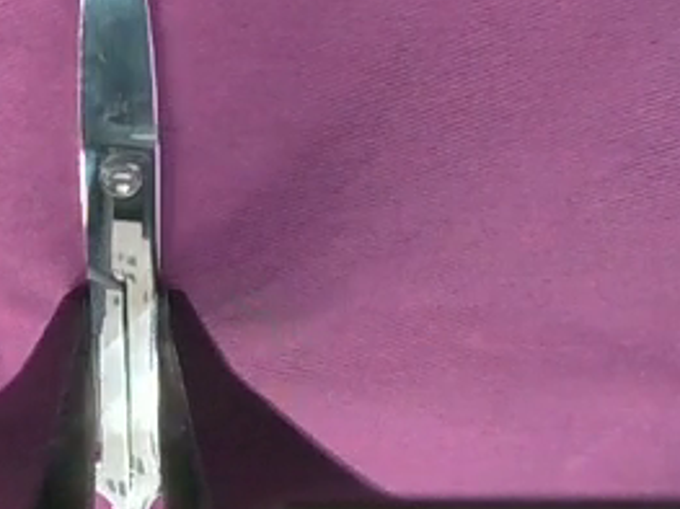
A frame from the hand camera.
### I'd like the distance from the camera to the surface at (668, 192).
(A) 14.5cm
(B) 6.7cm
A

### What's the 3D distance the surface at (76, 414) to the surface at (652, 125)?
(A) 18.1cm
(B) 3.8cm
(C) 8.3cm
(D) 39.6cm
C

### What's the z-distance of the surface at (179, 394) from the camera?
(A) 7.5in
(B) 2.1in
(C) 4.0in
C

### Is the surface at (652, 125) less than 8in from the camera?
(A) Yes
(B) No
A

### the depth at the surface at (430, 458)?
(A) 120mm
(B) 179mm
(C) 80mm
B

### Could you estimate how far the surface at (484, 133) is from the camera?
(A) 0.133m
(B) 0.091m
A

